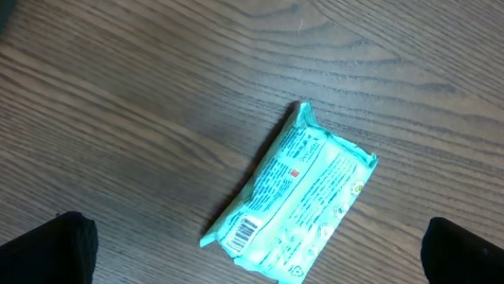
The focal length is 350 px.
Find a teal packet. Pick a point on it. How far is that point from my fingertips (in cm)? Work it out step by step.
Where the fingertips would meet: pixel (252, 233), depth: about 9.5 cm
Teal packet: pixel (272, 230), depth: about 24.6 cm
Ahead = object depth - fingertip depth = 24.6 - 9.5 = 15.1 cm
Right of the fingertips: about 1.3 cm
Down from the fingertips: about 5.2 cm
Total distance = sqrt(ahead^2 + right^2 + down^2) = sqrt(15.1^2 + 1.3^2 + 5.2^2) = 16.0 cm
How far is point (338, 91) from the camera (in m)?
0.271
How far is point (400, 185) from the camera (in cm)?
27.9
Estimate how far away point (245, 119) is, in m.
0.263
